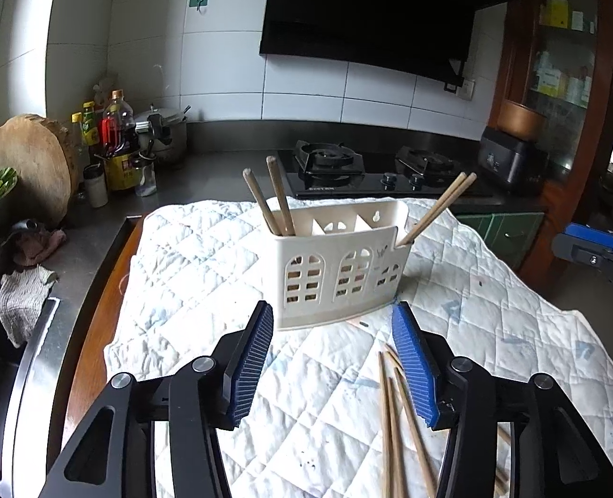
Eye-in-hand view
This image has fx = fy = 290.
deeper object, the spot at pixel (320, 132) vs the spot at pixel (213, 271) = spot at pixel (320, 132)
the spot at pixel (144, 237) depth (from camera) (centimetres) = 50.6
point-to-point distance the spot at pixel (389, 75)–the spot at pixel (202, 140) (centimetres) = 79.9
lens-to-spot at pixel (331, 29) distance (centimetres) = 81.1
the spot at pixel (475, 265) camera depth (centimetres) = 50.3
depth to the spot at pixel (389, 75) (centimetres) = 101.9
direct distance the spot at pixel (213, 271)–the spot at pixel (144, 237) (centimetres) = 18.9
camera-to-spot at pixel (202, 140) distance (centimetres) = 100.1
